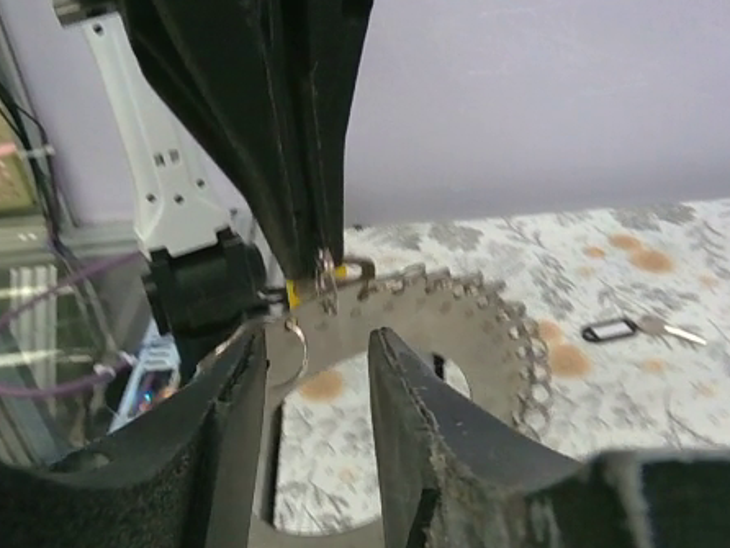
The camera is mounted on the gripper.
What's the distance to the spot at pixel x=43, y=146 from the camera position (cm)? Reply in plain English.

Its depth is about 72.6 cm.

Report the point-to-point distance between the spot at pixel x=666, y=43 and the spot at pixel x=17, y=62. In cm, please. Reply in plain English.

approx 71.3 cm

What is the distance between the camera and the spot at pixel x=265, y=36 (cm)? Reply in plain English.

I'd say 12.7 cm.

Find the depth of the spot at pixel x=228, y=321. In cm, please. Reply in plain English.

About 48.3 cm.

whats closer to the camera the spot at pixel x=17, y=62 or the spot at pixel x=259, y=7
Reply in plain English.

It's the spot at pixel x=259, y=7.

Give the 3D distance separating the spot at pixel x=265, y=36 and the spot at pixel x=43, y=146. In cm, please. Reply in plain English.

Somewhere around 70.5 cm.

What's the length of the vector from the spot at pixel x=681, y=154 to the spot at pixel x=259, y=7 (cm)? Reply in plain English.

It's about 77.4 cm.

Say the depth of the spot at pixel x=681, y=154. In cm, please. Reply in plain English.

78.0 cm from the camera.

